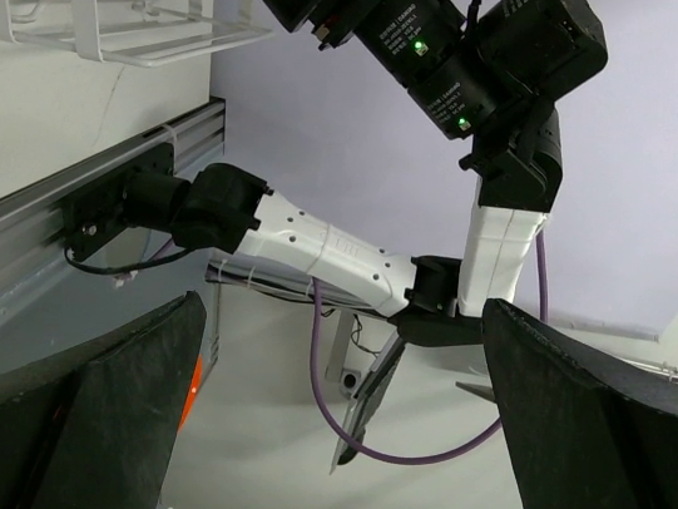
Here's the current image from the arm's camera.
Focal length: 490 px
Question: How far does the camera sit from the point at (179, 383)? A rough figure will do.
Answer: 0.13 meters

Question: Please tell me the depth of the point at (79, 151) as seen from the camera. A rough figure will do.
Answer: 0.46 meters

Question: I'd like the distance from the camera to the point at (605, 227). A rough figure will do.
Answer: 0.80 meters

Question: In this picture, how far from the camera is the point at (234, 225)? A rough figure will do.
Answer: 0.49 meters

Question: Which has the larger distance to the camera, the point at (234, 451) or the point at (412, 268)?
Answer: The point at (234, 451)

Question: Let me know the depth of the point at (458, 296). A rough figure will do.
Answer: 0.52 meters

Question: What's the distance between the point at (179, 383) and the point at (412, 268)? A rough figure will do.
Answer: 0.43 meters

